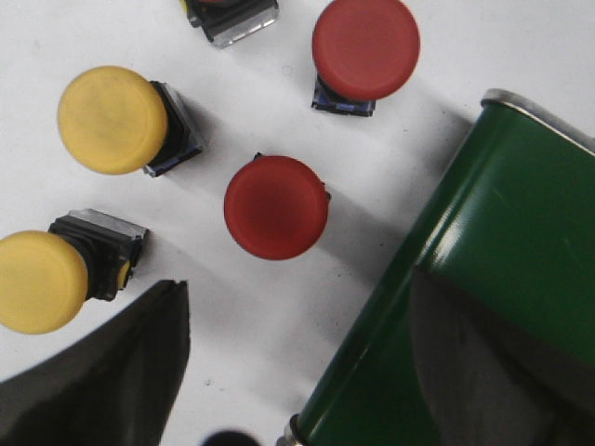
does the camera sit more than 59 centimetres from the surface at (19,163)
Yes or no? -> no
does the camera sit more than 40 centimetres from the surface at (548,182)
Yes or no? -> no
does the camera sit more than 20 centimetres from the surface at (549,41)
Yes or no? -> yes
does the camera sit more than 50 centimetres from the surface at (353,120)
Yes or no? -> no
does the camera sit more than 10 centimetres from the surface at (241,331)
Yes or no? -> yes
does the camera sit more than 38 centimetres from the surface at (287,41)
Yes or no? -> no
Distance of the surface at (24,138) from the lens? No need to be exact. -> 24 centimetres.
